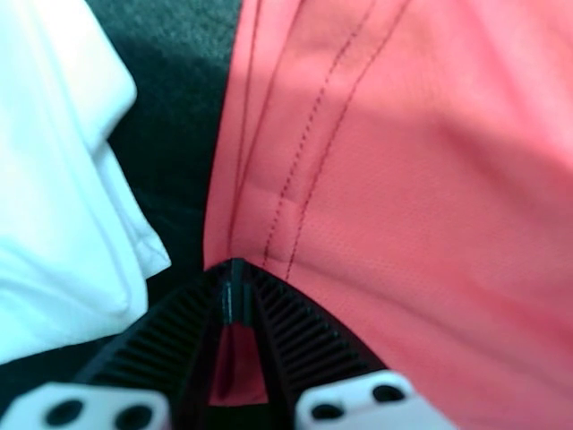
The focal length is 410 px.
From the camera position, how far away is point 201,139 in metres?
0.117

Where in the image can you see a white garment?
(62, 178)

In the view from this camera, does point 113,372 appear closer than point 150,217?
Yes

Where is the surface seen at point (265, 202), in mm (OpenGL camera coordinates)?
(-3, 2, -127)

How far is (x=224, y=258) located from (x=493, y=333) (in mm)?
100

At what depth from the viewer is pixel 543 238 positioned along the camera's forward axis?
13.5cm

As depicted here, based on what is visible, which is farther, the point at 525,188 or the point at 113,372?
the point at 525,188

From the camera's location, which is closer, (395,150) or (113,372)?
(113,372)

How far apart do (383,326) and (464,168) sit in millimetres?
59

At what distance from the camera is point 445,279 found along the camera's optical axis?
0.451ft

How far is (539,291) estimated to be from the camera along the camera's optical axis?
142 mm

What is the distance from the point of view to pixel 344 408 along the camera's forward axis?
2.88 inches

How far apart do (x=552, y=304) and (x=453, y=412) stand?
5.4 cm

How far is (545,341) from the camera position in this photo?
0.486 feet

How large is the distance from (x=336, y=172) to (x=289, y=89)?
2.8 cm

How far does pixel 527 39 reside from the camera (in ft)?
0.386

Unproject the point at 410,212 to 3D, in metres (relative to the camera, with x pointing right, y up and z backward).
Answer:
(0.043, -0.001, -0.131)

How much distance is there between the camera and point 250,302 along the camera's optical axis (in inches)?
4.47
